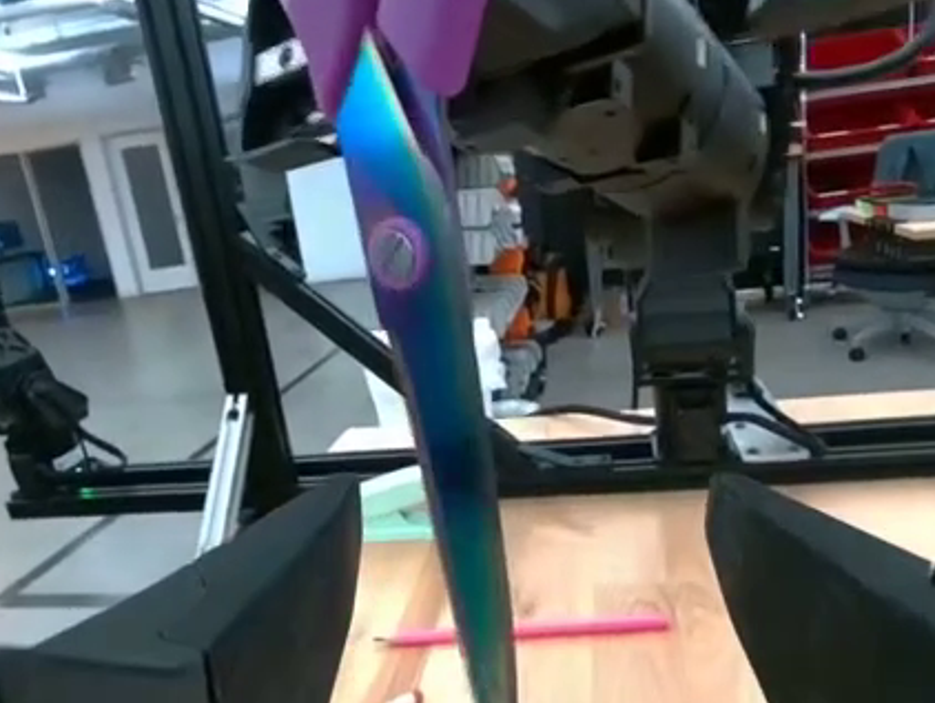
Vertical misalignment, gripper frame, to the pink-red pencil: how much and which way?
Down 219 millimeters.
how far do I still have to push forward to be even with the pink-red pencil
About 235 millimeters.
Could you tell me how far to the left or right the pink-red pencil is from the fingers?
Right 78 millimeters.
